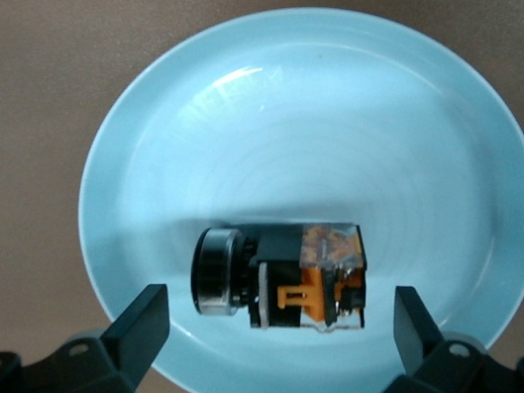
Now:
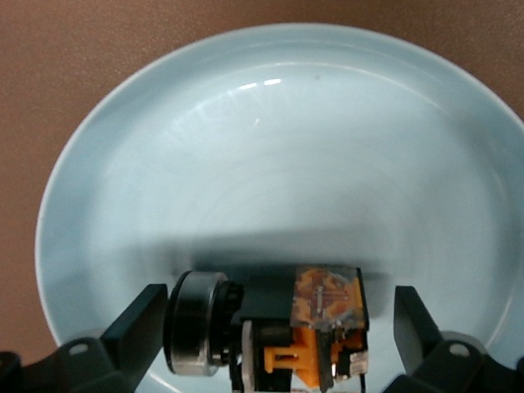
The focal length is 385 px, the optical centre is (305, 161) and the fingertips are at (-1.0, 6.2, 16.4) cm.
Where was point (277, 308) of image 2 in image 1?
[288, 251]
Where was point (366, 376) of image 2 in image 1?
[364, 312]
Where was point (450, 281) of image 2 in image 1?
[436, 241]
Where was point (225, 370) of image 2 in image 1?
[244, 310]
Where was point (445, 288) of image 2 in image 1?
[432, 247]
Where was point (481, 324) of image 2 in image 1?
[463, 282]
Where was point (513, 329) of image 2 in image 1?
[491, 284]
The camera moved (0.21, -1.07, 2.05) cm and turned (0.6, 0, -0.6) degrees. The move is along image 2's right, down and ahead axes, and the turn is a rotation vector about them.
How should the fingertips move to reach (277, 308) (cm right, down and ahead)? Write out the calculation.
Same point in image 1: (288, 251)
Lens distortion: small
With the camera's turn undone = (288, 251) rotated by (-0.6, 0, 0.6) degrees = (287, 255)
Parallax in y = 255 - 308 = -53 px
Pixels from centre = 255 - 161 = 94 px
Depth = (focal length * move down - pixels from centre * move ahead) / parallax = (385 * (-1.07) - 94 * 2.05) / (-53) = (-411.95 - 192.7) / (-53) = -604.65 / (-53) = 11.4 cm
Right of the camera = (x - centre x) * depth / focal length = (277 - 305) * 11.4 / 385 = -0.8 cm
Down from the camera = (y - centre y) * depth / focal length = (308 - 161) * 11.4 / 385 = 4.4 cm
From the fingertips = (right, down, depth) - fingertips = (-0.8, 4.4, 11.4) - (-1.0, 6.2, 16.4) = (0.2, -1.8, -5.0) cm
If I closed now, would that point be between the fingertips? no
